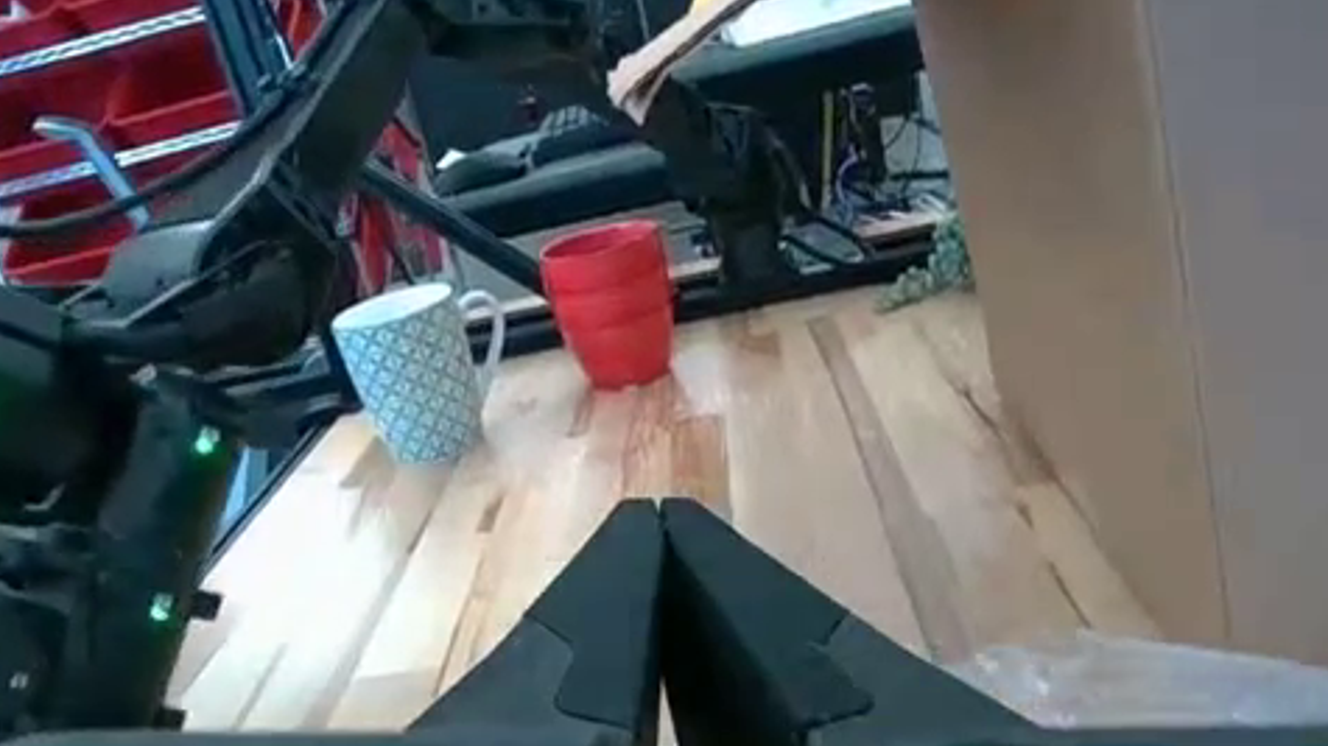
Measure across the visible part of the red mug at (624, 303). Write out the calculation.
True span ≈ 8.8 cm
Endpoints: (554, 321), (674, 291)
Apparent span = sqrt((674 - 554)^2 + (321 - 291)^2) = 124 px
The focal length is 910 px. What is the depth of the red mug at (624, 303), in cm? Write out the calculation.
Depth = focal length * true span / apparent span = 910 * 8.8 / 124 = 64.6 cm
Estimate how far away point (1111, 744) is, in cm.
3.5
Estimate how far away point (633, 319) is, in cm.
64.4
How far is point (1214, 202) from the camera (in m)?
0.213
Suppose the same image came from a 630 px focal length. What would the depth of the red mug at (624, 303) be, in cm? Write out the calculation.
Depth = focal length * true span / apparent span = 630 * 8.8 / 124 = 44.7 cm
